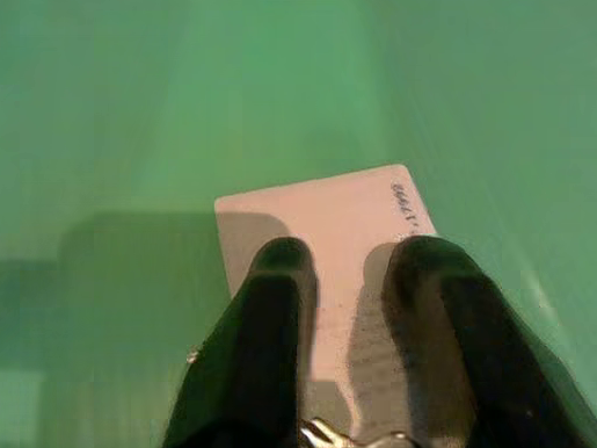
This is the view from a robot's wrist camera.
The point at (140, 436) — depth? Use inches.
3.9

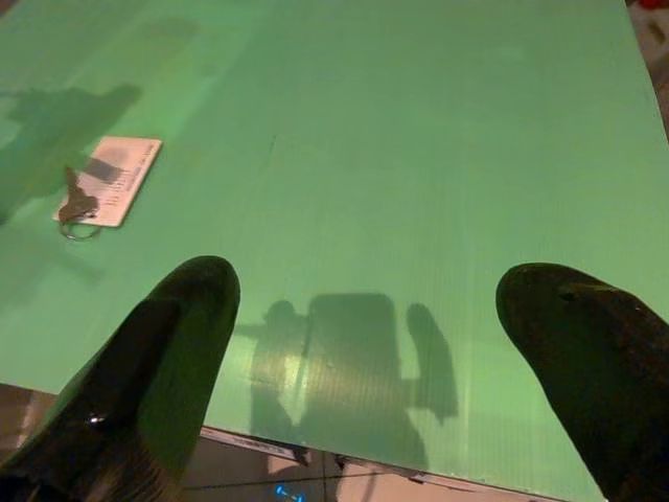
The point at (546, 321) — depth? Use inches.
3.3

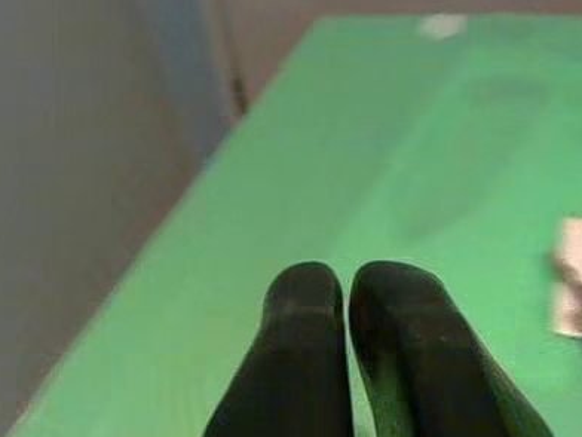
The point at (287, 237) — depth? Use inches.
13.9

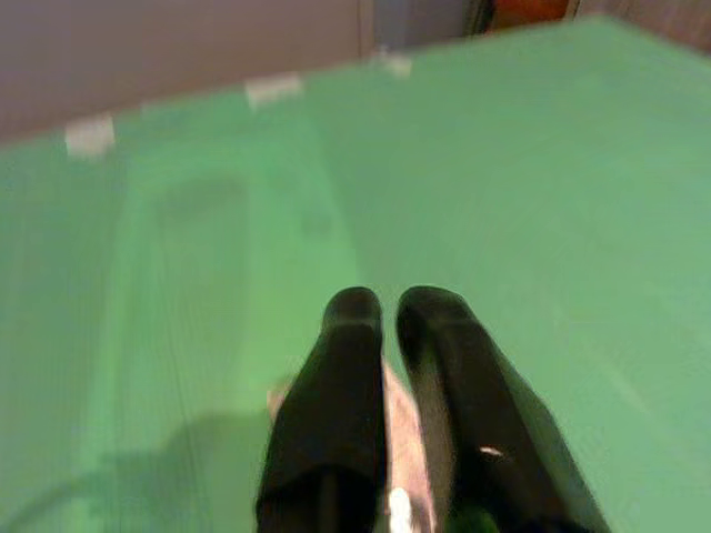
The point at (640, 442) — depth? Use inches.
7.2

